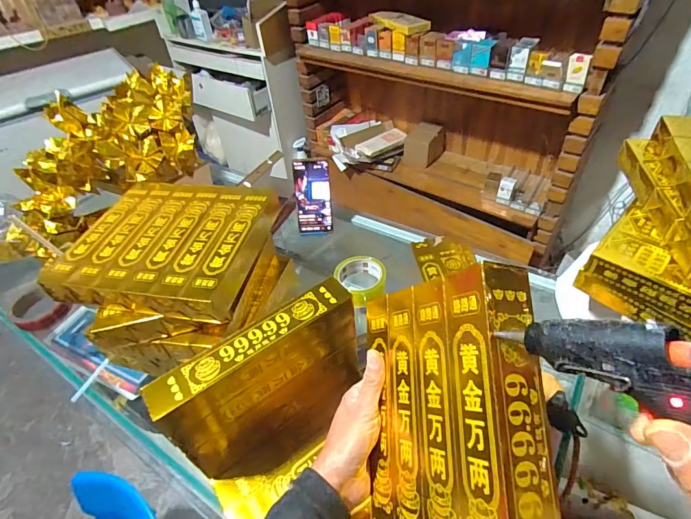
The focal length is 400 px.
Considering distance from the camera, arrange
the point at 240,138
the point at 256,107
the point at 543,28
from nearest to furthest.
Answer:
the point at 543,28 < the point at 256,107 < the point at 240,138

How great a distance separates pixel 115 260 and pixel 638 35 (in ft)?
4.837

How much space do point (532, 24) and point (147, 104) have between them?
49.38 inches

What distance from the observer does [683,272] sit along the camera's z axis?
0.441m

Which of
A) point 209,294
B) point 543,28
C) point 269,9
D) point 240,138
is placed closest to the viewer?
point 209,294

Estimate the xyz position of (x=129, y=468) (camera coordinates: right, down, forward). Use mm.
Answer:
(-725, 703, 1335)

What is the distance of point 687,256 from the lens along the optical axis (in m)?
0.443

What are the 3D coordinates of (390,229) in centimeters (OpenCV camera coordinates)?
(9.6, -6.3, 84.4)

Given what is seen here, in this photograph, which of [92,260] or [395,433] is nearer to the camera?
[395,433]

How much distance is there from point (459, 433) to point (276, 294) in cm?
43.5

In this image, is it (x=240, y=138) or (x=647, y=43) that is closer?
(x=647, y=43)

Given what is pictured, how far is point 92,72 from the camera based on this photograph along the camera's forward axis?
1612 millimetres

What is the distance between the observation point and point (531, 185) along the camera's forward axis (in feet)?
5.194

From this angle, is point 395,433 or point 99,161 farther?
point 99,161

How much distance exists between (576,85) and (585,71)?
0.038 m

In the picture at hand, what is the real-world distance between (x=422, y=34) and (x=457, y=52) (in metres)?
0.135

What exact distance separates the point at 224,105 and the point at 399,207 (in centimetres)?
91.3

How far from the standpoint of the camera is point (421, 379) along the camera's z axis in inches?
12.39

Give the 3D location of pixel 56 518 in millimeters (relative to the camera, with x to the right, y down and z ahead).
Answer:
(-915, 821, 1257)

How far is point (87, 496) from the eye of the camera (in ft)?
3.136

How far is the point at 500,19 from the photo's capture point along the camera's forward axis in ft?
4.523

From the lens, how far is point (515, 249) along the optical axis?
1.502 meters

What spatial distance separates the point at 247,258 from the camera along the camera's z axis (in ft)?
1.793
